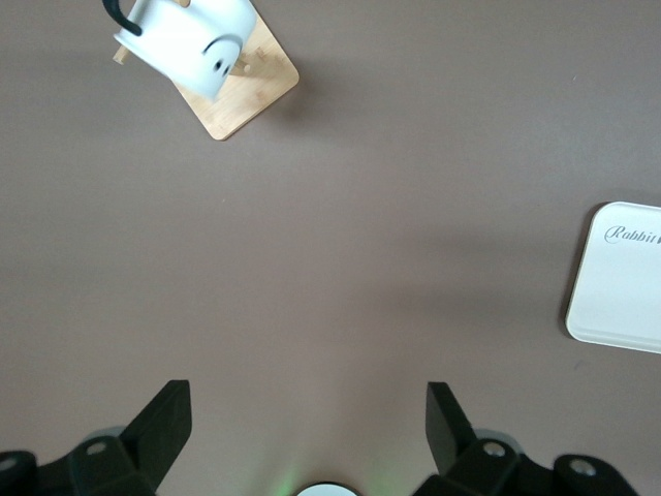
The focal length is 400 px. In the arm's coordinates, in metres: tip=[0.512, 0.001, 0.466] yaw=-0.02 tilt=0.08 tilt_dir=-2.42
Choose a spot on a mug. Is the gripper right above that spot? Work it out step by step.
Mug: at (191, 43)
Spot straight below the gripper: (346, 248)
Gap right in the image ~ -0.108 m
Gap up in the image ~ 0.205 m
Image right, in the arm's axes = (cos(yaw), sin(yaw)) = (cos(-0.02), sin(-0.02)) = (1.000, -0.020)
Image up, in the arm's axes = (-sin(yaw), cos(yaw)) = (0.020, 1.000)
Move = gap right * image right + gap up * image up = -0.108 * (1.000, -0.020) + 0.205 * (0.020, 1.000) = (-0.104, 0.207) m
Target = tip + move = (0.512, 0.001) + (-0.104, 0.207) = (0.408, 0.208) m
Length of the move = sqrt((-0.104)**2 + 0.207**2) = 0.232 m
Lined up (within 0.02 m)? 0.232 >= 0.02, so no
